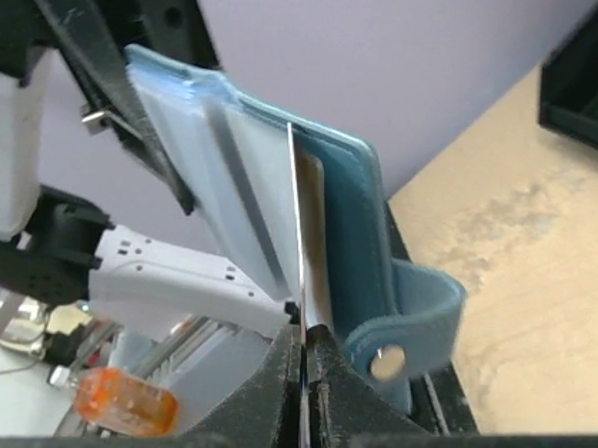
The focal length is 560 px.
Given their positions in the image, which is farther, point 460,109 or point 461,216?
point 460,109

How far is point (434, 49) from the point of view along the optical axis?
71.9 cm

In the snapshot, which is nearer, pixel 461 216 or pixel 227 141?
pixel 227 141

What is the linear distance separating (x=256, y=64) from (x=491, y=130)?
1.015 feet

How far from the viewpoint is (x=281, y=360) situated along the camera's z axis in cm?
11.0

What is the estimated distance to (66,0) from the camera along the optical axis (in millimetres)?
246

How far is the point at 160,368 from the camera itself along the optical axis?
3.679 ft

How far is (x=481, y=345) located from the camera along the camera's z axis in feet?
1.797

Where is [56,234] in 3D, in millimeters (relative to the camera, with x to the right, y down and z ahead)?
(-222, 10, 515)

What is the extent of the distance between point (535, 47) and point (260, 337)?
1.842ft

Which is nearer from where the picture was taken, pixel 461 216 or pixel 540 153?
pixel 540 153

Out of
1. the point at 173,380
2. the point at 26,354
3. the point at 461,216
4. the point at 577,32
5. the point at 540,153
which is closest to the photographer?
the point at 577,32

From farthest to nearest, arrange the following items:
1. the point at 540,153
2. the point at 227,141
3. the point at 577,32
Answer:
the point at 540,153 > the point at 577,32 > the point at 227,141

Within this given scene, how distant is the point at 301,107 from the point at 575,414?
1.623 ft

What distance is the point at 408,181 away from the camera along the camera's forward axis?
803 mm

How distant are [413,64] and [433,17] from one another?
0.060 meters

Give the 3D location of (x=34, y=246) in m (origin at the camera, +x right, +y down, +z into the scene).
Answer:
(-0.236, 0.020, 0.504)

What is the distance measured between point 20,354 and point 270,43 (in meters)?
1.522

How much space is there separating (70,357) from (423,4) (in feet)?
4.928

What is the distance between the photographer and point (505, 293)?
0.561m

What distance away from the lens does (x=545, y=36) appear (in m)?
0.717

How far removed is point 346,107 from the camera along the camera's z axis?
2.491ft

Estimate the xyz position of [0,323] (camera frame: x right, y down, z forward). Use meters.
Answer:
(-0.649, 0.216, 1.208)
